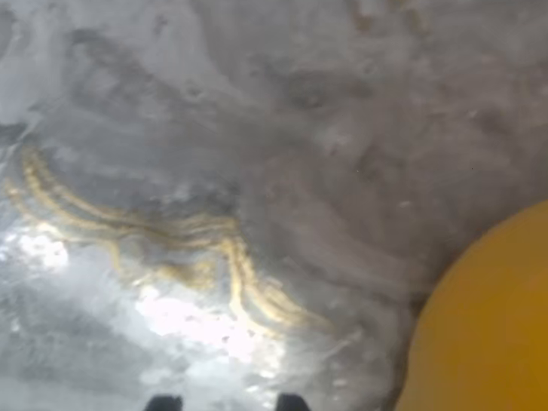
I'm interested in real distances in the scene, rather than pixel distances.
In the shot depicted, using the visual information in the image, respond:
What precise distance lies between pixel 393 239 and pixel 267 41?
0.050 meters

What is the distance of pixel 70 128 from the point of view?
102 millimetres

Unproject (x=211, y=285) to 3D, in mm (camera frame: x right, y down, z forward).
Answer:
(-15, 16, 118)

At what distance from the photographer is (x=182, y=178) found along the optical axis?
10.8 cm

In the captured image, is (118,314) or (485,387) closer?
(485,387)

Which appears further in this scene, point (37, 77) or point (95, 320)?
point (95, 320)

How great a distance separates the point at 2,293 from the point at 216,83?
0.068 m

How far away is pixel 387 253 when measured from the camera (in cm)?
11.8

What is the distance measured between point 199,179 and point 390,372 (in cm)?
6.5

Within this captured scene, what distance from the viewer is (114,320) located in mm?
120

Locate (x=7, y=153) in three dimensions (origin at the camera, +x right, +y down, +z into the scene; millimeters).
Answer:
(-57, -11, 103)

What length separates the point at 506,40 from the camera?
0.102m

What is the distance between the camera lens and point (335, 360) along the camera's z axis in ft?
0.420

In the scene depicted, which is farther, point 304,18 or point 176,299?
point 176,299

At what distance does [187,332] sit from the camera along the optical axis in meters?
0.122

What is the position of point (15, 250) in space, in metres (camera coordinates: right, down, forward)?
(-0.059, 0.009, 0.111)

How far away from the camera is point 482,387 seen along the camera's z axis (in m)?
0.099

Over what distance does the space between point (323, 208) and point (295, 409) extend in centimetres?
3.8

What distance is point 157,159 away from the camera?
0.348 ft

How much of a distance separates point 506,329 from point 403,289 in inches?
1.03

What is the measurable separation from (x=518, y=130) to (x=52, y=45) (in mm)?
98
